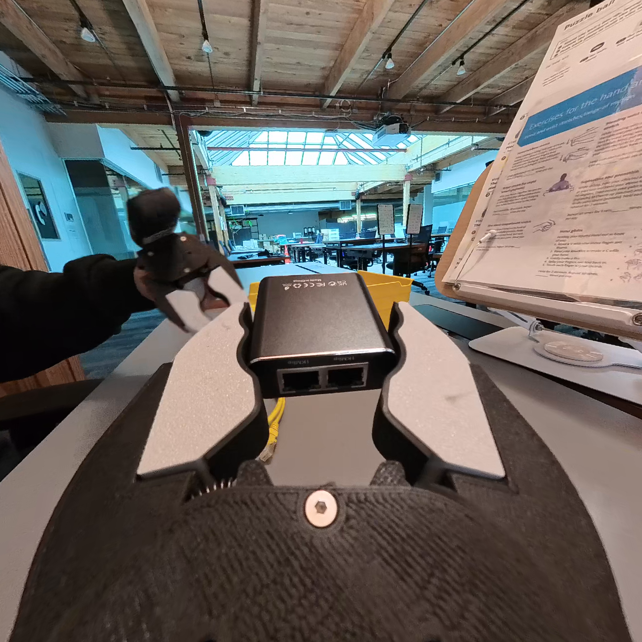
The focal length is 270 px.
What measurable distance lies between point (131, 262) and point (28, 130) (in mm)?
5470

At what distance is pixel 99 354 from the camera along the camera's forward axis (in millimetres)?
2662

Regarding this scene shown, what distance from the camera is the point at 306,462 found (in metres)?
0.237

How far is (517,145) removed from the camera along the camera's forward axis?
402 mm

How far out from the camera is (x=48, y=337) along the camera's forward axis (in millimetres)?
355

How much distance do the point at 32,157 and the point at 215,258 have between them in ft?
17.702

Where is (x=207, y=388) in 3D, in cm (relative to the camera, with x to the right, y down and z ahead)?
(-3.3, 2.0, 7.9)

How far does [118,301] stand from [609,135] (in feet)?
2.062

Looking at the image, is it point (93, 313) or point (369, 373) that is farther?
point (93, 313)

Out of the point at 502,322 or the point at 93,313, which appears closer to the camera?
the point at 93,313

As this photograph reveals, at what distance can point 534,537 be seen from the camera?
0.163 feet

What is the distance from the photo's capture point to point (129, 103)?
4.211 meters

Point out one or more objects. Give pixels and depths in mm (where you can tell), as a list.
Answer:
- yellow plug [273,434]
- black switch [312,319]: 112 mm
- printed sheet [555,208]: 328 mm

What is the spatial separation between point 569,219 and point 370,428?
0.330 m

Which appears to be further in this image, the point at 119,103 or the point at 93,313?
the point at 119,103

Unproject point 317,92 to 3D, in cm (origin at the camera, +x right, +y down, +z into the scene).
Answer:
(-6.8, -403.7, 475.1)

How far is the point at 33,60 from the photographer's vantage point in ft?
11.088

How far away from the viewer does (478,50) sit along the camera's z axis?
3987mm
